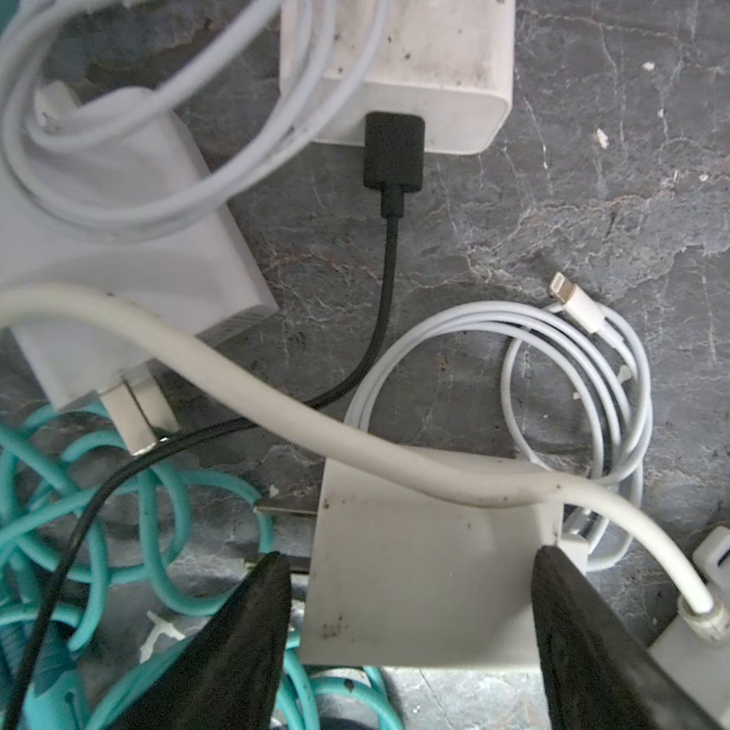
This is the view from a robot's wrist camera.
by how far is the white blocky plastic charger adapter at (x=443, y=67) above or below the gripper axis in the wrist cam image
0.099 m up.
How far to the left or right of where the gripper is pointing is the white blocky plastic charger adapter at (x=443, y=67)?
0.007 m right.
What is the depth gap between the gripper fingertips and the white blocky plastic charger adapter at (x=443, y=67), along the approach direction only?
0.048 m.
